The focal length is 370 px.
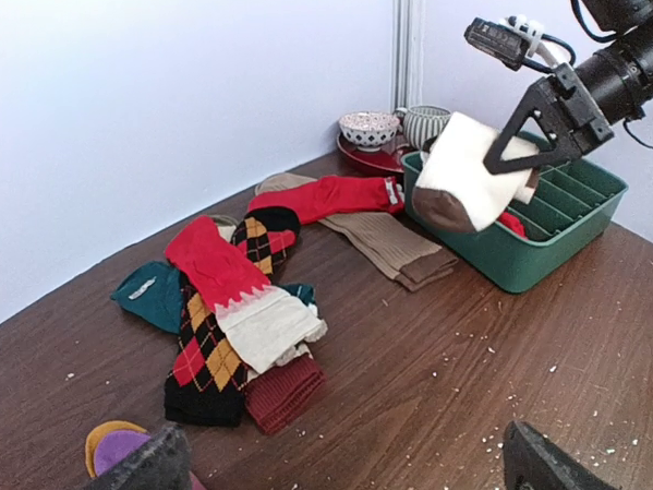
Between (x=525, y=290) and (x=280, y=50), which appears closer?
(x=525, y=290)

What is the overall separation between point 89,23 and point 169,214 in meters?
0.310

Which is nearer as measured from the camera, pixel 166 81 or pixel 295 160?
pixel 166 81

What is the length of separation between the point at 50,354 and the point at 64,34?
1.262 ft

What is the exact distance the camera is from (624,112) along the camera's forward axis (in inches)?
8.01

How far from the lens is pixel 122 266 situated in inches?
18.15

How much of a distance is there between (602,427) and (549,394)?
0.064m

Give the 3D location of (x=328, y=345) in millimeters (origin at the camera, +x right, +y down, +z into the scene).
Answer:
(2, 97, 347)

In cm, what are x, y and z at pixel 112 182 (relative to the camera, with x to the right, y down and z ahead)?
(-30.1, -9.0, 45.4)

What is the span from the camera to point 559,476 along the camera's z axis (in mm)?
57

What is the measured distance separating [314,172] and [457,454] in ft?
1.674

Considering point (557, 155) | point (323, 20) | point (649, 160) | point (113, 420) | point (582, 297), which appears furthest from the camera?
point (323, 20)

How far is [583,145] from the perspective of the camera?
21.7 centimetres

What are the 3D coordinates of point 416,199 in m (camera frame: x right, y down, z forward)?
(0.077, -0.040, 0.306)

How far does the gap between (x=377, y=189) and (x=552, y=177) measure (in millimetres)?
279

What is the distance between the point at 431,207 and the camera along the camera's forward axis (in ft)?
0.982

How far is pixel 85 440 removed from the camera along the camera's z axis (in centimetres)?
26.1

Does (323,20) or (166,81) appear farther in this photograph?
(323,20)

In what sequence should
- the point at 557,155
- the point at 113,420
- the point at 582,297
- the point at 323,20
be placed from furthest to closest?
1. the point at 323,20
2. the point at 582,297
3. the point at 113,420
4. the point at 557,155

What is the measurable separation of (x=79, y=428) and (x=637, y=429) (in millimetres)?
538

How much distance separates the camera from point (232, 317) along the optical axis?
0.334m

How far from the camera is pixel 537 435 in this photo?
0.074 meters

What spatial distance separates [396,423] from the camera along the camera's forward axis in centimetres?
27.6
